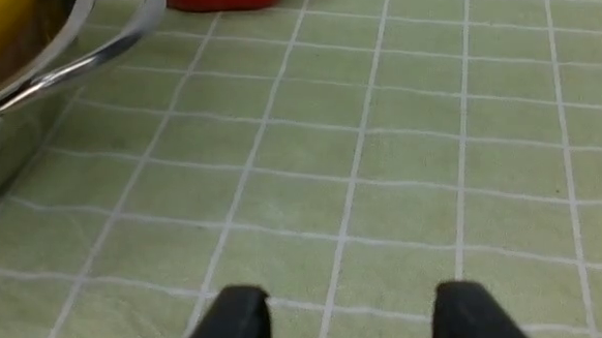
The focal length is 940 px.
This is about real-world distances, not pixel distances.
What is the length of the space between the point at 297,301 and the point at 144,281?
0.056 meters

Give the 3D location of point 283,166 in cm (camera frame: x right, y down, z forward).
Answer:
(-0.7, -0.1, 39.2)

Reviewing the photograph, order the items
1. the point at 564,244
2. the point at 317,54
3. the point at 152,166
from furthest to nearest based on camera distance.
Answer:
the point at 317,54, the point at 152,166, the point at 564,244

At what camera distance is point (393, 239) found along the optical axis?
1.166 ft

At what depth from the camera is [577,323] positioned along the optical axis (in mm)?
322

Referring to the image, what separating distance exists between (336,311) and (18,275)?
11.5 centimetres

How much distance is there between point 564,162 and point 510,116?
38 millimetres

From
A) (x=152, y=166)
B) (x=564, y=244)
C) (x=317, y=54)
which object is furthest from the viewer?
(x=317, y=54)

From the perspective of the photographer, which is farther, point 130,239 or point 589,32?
point 589,32

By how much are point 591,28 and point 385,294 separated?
0.227m

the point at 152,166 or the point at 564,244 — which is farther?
the point at 152,166

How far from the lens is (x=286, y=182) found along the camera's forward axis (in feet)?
1.256

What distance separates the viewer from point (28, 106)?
1.104 feet

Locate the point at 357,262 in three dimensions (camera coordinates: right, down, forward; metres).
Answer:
(0.021, 0.034, 0.345)

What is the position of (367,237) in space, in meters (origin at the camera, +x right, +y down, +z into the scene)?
(0.025, 0.026, 0.356)

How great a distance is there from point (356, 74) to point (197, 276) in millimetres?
152

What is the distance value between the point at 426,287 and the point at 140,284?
0.333 feet

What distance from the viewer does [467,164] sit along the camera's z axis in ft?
1.288

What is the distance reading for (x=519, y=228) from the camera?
0.359 meters

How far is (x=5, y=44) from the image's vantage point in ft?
1.150

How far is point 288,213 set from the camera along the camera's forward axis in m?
0.367

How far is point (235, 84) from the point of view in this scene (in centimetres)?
44.3
